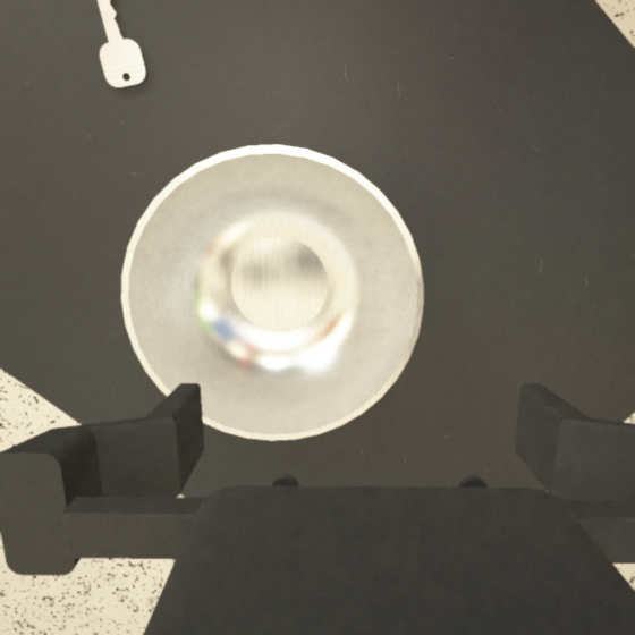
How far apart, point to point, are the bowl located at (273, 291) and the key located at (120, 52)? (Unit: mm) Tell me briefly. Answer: About 142 mm apart.
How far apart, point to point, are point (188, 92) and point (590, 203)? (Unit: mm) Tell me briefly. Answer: About 226 mm apart.
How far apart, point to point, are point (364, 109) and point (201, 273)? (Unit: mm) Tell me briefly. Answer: About 123 mm apart.
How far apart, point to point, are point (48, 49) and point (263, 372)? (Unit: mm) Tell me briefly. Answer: About 198 mm apart.
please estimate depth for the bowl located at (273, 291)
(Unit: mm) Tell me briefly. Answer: Looks like 257 mm.
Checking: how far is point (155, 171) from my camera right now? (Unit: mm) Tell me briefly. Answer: Its depth is about 243 mm.
